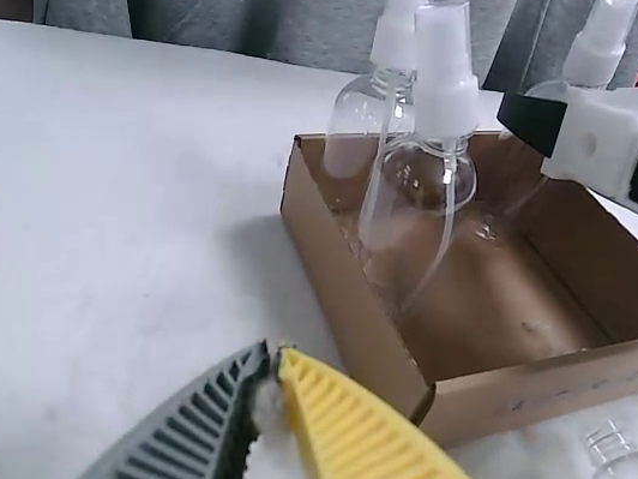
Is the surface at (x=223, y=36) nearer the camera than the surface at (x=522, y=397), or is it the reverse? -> the surface at (x=522, y=397)
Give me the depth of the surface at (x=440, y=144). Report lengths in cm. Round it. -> 20 cm
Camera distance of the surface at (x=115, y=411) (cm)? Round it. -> 21 cm
